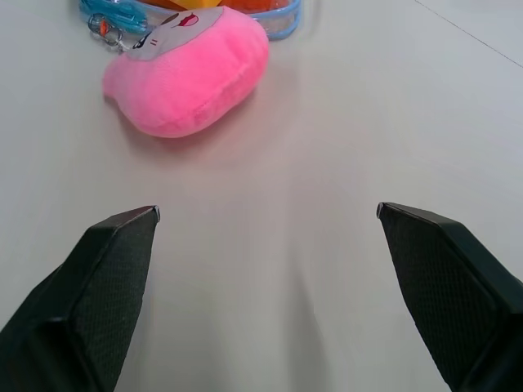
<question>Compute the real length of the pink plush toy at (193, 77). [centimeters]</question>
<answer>9.7 cm</answer>
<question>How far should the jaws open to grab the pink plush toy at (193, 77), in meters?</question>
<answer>0.062 m</answer>
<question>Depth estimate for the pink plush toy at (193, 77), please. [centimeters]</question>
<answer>16.9 cm</answer>
